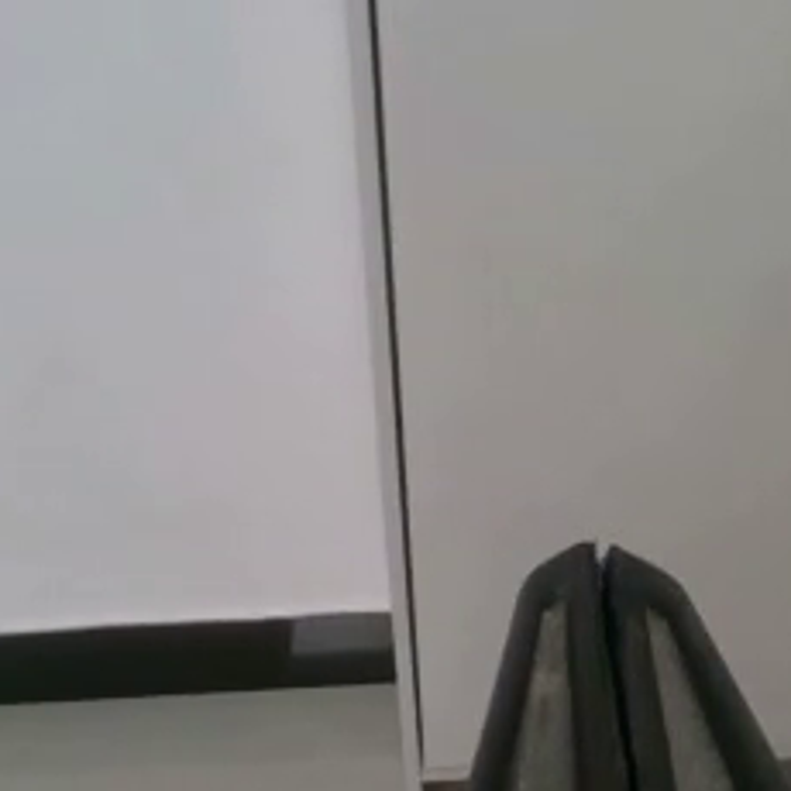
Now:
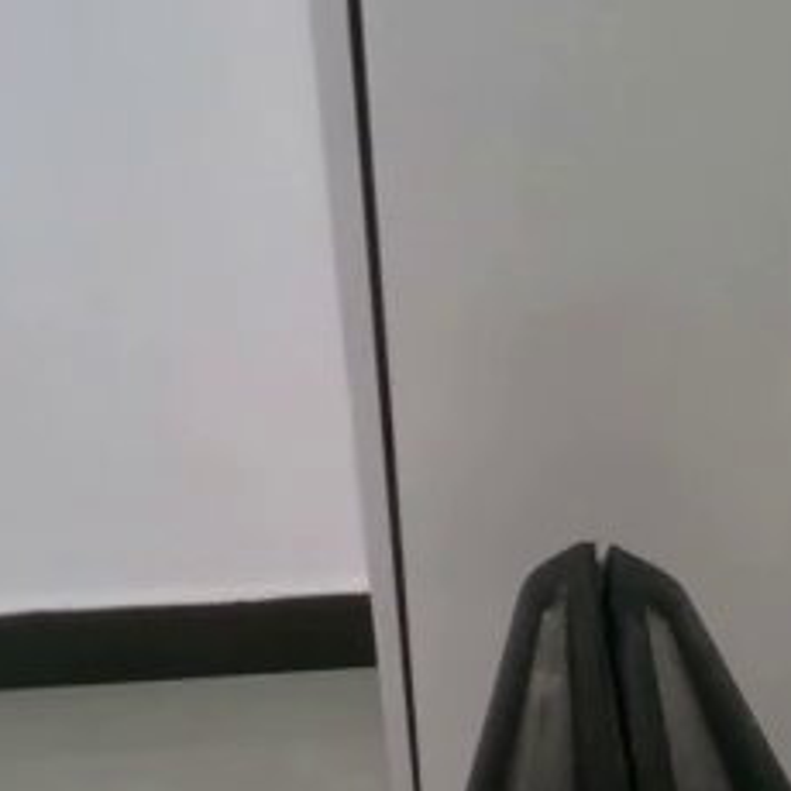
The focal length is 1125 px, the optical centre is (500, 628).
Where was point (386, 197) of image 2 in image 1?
[402, 216]
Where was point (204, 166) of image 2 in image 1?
[263, 260]
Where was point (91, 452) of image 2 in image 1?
[163, 485]
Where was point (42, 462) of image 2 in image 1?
[125, 494]
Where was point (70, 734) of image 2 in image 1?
[131, 728]
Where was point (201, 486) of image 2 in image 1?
[248, 515]
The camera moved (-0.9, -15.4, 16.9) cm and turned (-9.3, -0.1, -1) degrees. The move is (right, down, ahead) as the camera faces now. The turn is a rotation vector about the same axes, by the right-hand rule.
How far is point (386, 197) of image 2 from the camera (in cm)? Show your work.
Same point in image 1: (402, 216)
Lens distortion: small
With the camera's turn undone = (402, 216) rotated by (9.3, 0.1, 1) degrees = (406, -8)
Disparity in y = -8 - 197 = -205 px
Pixels from centre = -8 - 628 = -636 px
Depth = (focal length · move down - pixels from centre · move ahead) / disparity = (1125 · (-15.4) - (-636) · 16.9) / (-205) = (-17325 - (-10748.4)) / (-205) = -6576.6 / (-205) = 32.1 cm
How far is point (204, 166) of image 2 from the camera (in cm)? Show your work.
Same point in image 1: (263, 260)
Lens distortion: small
With the camera's turn undone = (263, 260) rotated by (9.3, 0.1, 1) degrees = (257, 40)
Disparity in y = 40 - 166 = -126 px
Pixels from centre = 40 - 628 = -588 px
Depth = (focal length · move down - pixels from centre · move ahead) / disparity = (1125 · (-15.4) - (-588) · 16.9) / (-126) = (-17325 - (-9937.2)) / (-126) = -7387.8 / (-126) = 58.6 cm
